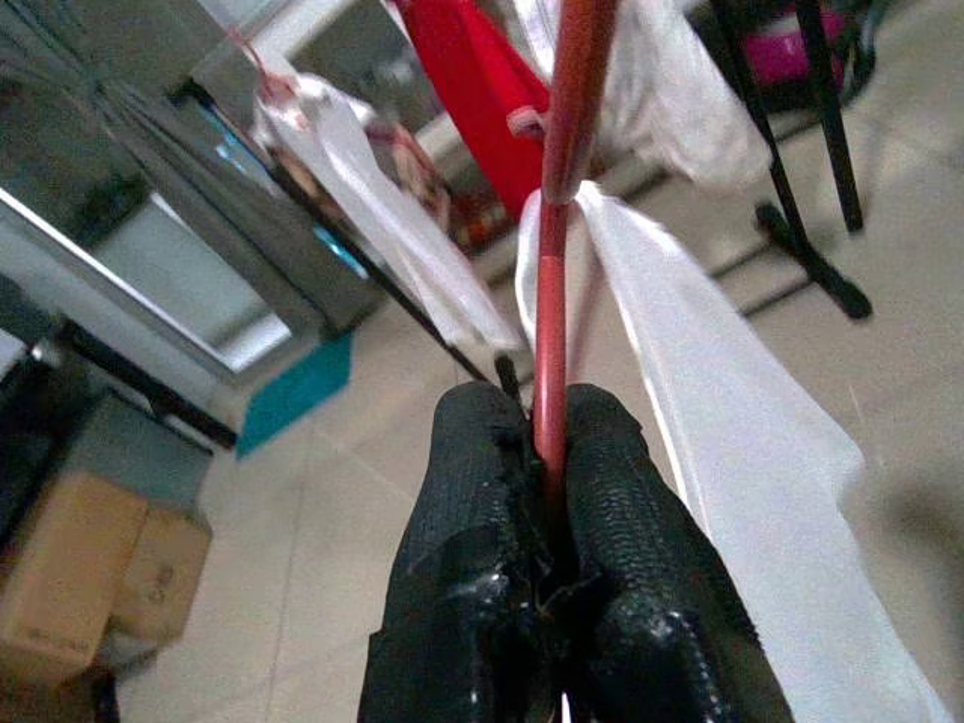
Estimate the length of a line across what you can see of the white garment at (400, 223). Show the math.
Actual size ≈ 55.0 cm
Endpoints: (287, 103), (516, 347)
Size in the image = √((516 - 287)² + (347 - 103)²) = 335 px
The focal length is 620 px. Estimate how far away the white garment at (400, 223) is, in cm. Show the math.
Depth = focal length × actual size / size in the image = 620 × 55.0 / 335 = 101.8 cm
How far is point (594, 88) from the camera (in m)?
0.070
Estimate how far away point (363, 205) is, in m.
1.050
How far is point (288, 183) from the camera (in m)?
1.020
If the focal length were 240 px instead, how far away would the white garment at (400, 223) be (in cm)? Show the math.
Depth = focal length × actual size / size in the image = 240 × 55.0 / 335 = 39.4 cm
